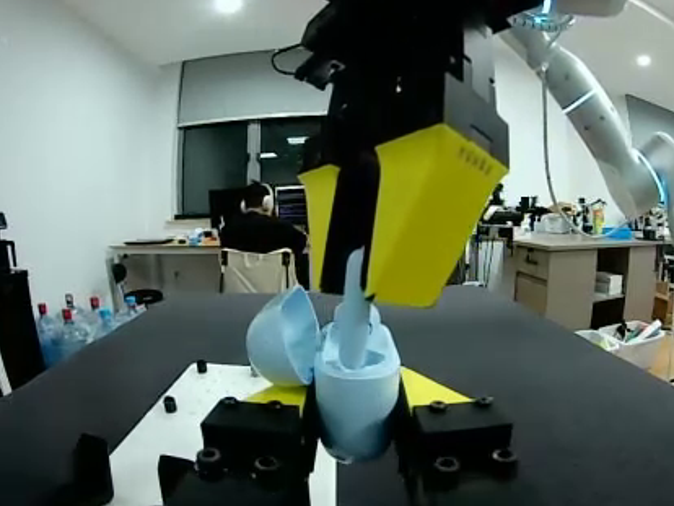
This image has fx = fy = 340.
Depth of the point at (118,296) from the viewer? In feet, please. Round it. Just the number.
7

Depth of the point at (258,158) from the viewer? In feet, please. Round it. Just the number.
10

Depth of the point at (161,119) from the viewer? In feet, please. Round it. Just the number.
9

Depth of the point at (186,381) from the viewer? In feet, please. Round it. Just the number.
1

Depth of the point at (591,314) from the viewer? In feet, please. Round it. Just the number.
5

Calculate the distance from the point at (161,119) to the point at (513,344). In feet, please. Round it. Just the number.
11

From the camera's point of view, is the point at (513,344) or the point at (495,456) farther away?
point at (513,344)

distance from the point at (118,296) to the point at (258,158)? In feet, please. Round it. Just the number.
6

